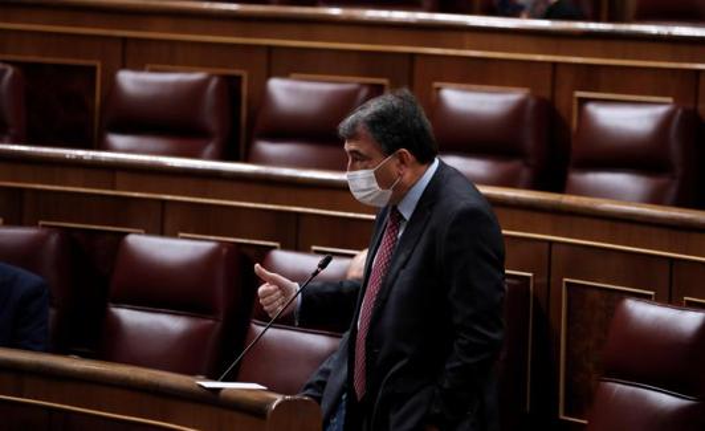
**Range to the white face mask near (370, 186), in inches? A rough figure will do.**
About 190 inches

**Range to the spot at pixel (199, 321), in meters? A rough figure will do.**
About 5.99 meters

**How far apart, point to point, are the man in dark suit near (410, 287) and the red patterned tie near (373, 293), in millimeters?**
About 146 millimeters

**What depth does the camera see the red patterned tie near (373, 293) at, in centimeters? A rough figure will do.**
About 485 centimeters

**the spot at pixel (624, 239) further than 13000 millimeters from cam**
Nope

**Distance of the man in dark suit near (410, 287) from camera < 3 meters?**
Nope

